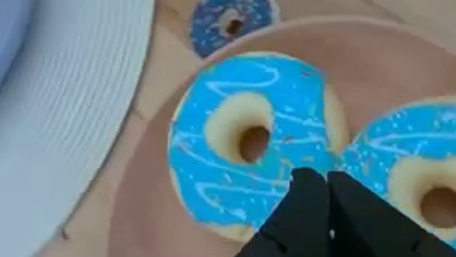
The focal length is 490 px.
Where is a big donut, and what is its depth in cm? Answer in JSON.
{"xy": [263, 92], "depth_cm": 20.6}
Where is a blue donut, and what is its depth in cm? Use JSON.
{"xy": [236, 3], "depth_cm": 24.7}
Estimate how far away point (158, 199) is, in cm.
23.8
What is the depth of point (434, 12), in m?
0.23
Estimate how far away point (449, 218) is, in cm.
17.3
